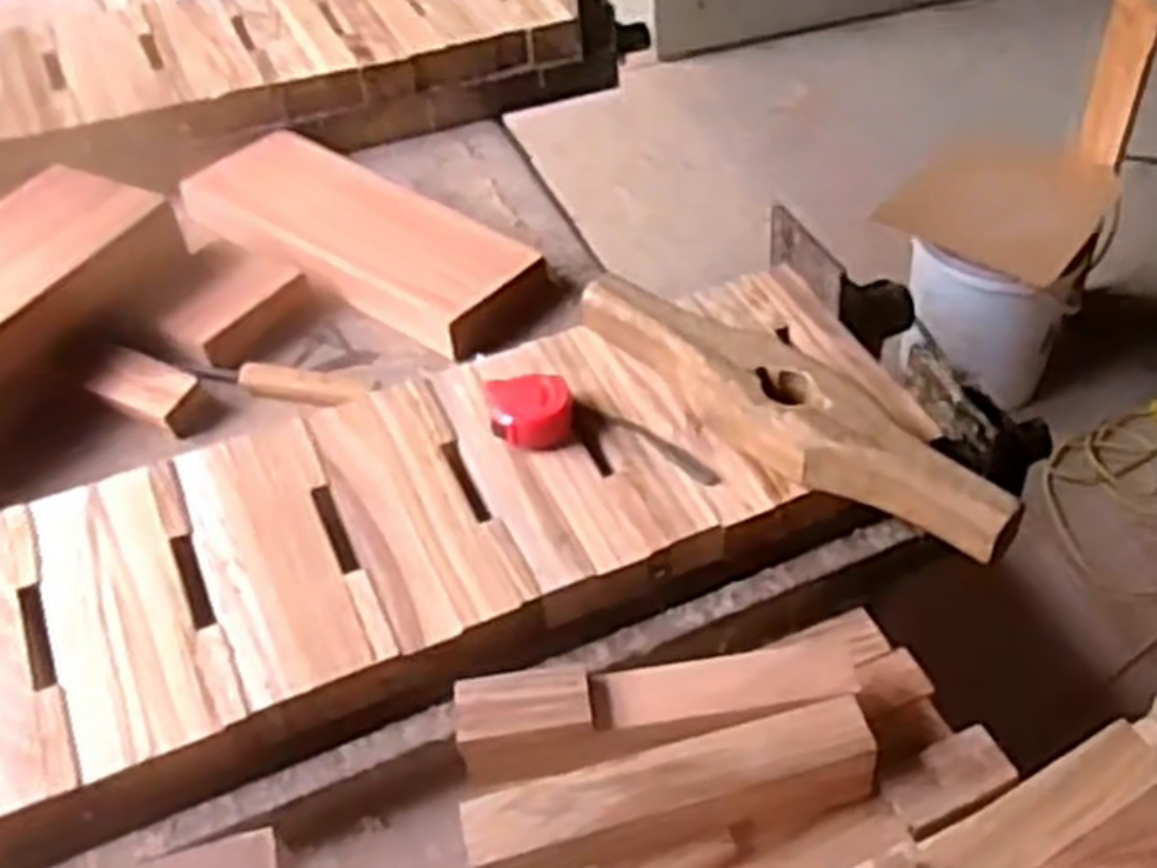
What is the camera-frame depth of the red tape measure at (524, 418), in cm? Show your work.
Opposite edges: (488, 412), (575, 412)
Physical size parallel to the image plane ≈ 6.8 cm
Size in pixels = 575 − 488 = 87 px
Focal length ≈ 1200 px
Depth = focal length × physical size / size in pixels = 1200 × 6.8 / 87 = 93.8 cm
